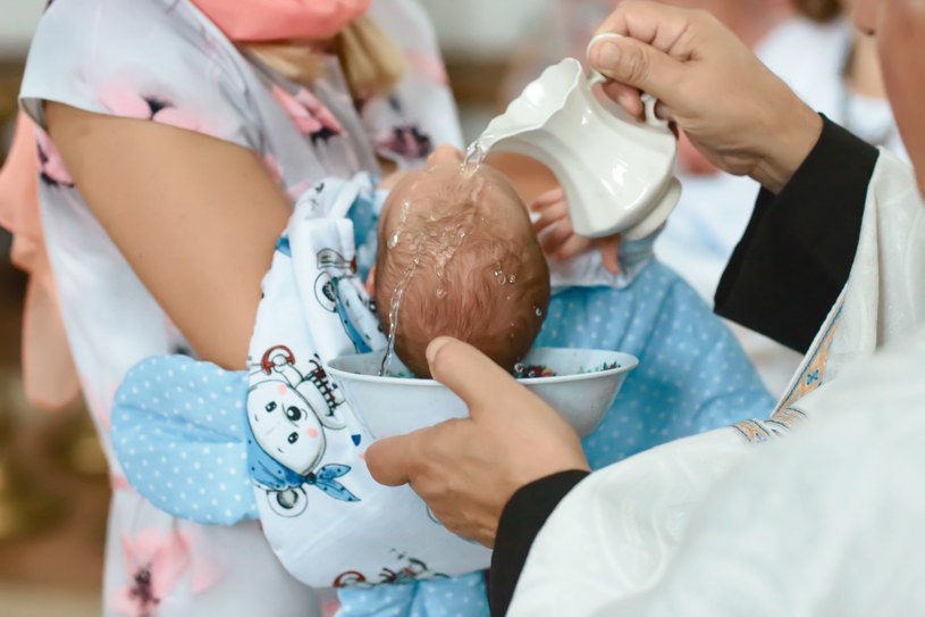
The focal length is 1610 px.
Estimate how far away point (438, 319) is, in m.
0.993
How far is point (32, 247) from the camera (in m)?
1.244
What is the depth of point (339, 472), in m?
1.034
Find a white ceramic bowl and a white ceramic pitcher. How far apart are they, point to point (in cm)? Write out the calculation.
White ceramic bowl: at (444, 405), depth ≈ 93.0 cm
White ceramic pitcher: at (591, 151), depth ≈ 104.4 cm
Offset in the image plane ≈ 18.3 cm
Depth offset = 104.4 - 93.0 = 11.4 cm
Straight-line distance = √(offset in the image plane² + depth offset²) = √(18.3² + 11.4²) = 21.6 cm
